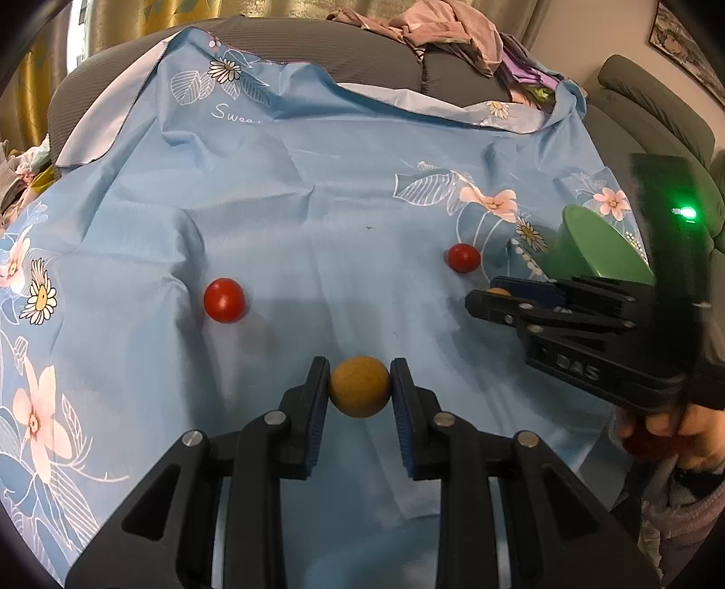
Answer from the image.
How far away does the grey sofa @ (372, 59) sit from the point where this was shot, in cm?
38.3 cm, roughly.

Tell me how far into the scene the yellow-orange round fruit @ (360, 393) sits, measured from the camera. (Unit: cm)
Close to 10.1 cm.

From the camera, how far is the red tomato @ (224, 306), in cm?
Estimated at 15.1 cm.

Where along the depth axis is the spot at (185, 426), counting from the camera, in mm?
Roughly 96 mm from the viewpoint.

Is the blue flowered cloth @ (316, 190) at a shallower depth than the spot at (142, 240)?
No

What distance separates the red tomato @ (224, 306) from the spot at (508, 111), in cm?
Just about 67.0 cm.

